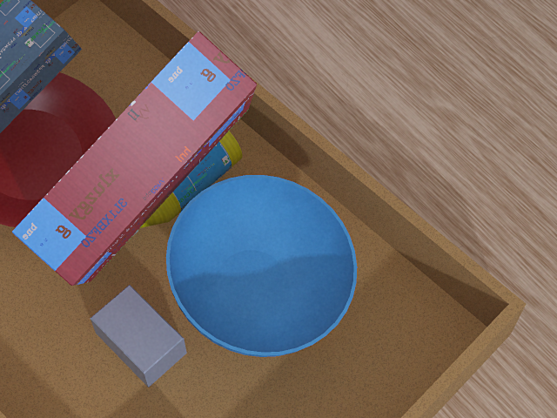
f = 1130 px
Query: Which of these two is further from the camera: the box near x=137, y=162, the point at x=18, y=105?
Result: point at x=18, y=105
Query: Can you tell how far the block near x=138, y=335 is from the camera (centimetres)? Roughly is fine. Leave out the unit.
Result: 102
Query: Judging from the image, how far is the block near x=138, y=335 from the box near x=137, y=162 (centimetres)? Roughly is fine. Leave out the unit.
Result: 19
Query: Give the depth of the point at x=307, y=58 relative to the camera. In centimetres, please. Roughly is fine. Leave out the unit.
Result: 122
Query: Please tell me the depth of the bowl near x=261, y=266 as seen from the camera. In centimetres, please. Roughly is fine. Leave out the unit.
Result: 106
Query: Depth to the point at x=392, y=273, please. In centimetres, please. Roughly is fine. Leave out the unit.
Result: 110
